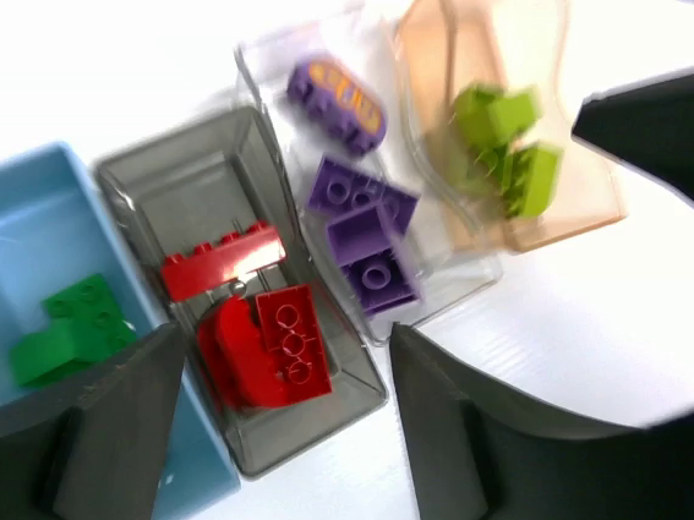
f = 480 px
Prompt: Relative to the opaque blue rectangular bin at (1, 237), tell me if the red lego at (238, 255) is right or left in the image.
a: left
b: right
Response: b

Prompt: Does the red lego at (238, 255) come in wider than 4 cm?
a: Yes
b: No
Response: b

